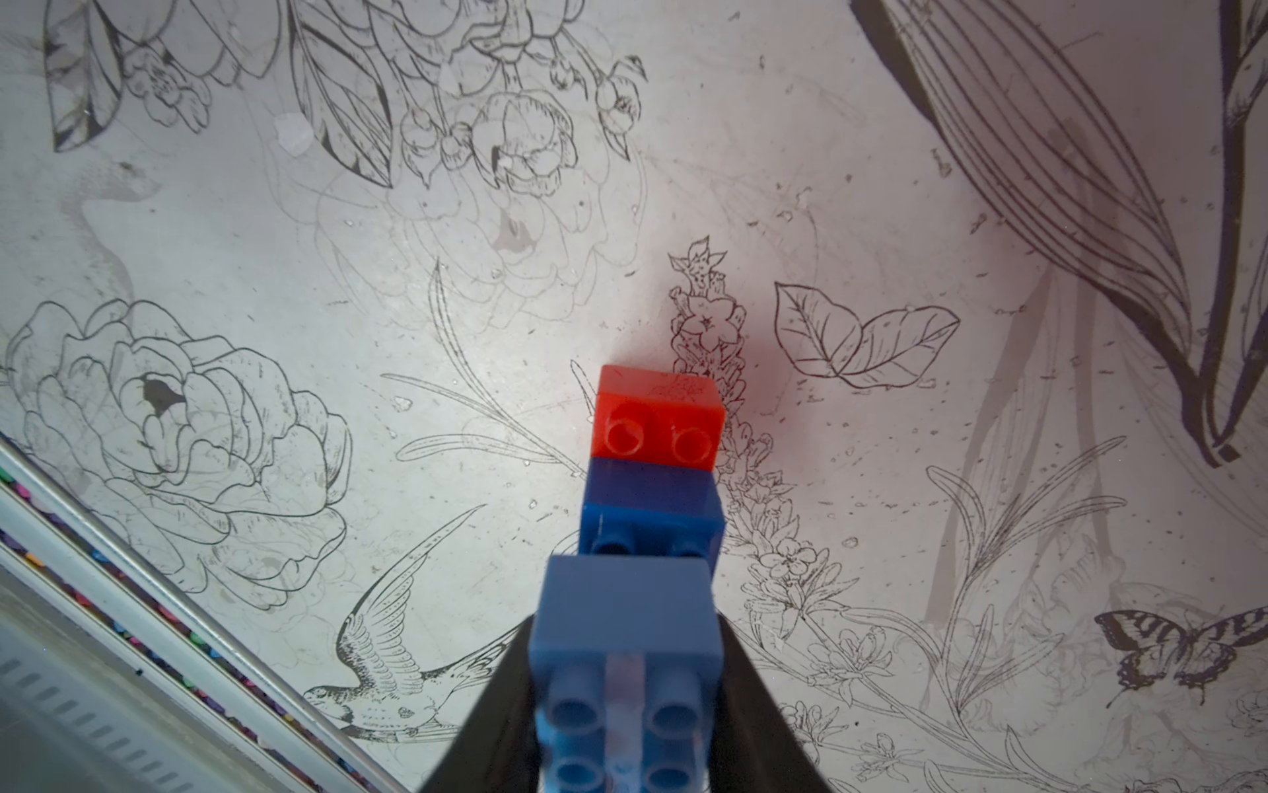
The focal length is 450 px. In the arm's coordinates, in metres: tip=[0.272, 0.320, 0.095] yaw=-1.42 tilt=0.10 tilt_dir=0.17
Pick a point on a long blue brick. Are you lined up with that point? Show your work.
Long blue brick: at (653, 513)
Going straight down, the gripper lands at: (626, 643)
Error right in the image ~ 0.005 m
Error up in the image ~ 0.022 m
Image right, in the arm's axes = (cos(yaw), sin(yaw)) = (cos(-1.42), sin(-1.42)) = (0.150, -0.989)
Image up, in the arm's axes = (-sin(yaw), cos(yaw)) = (0.989, 0.150)
Move = error right * image right + error up * image up = 0.005 * (0.150, -0.989) + 0.022 * (0.989, 0.150) = (0.023, -0.002) m
Goal = tip + move = (0.272, 0.320) + (0.023, -0.002) = (0.295, 0.318) m
Length of the move = sqrt(0.023**2 + (-0.002)**2) = 0.023 m
Lined up (within 0.02 m)? 0.023 >= 0.02, so no
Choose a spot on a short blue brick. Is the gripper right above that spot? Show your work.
Short blue brick: at (624, 618)
Going straight down, the gripper lands at: (626, 643)
Error right in the image ~ 0.000 m
Error up in the image ~ 0.019 m
Image right, in the arm's axes = (cos(yaw), sin(yaw)) = (cos(-1.42), sin(-1.42)) = (0.150, -0.989)
Image up, in the arm's axes = (-sin(yaw), cos(yaw)) = (0.989, 0.150)
Move = error right * image right + error up * image up = 0.000 * (0.150, -0.989) + 0.019 * (0.989, 0.150) = (0.019, 0.003) m
Goal = tip + move = (0.272, 0.320) + (0.019, 0.003) = (0.291, 0.323) m
Length of the move = sqrt(0.019**2 + 0.003**2) = 0.019 m
Lined up (within 0.02 m)? 0.019 < 0.02, so yes
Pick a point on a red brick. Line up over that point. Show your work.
Red brick: at (659, 417)
Going straight down, the gripper lands at: (626, 643)
Error right in the image ~ 0.008 m
Error up in the image ~ 0.036 m
Image right, in the arm's axes = (cos(yaw), sin(yaw)) = (cos(-1.42), sin(-1.42)) = (0.150, -0.989)
Image up, in the arm's axes = (-sin(yaw), cos(yaw)) = (0.989, 0.150)
Move = error right * image right + error up * image up = 0.008 * (0.150, -0.989) + 0.036 * (0.989, 0.150) = (0.037, -0.003) m
Goal = tip + move = (0.272, 0.320) + (0.037, -0.003) = (0.309, 0.317) m
Length of the move = sqrt(0.037**2 + (-0.003)**2) = 0.037 m
Already lined up (within 0.02 m)? 0.037 >= 0.02, so no
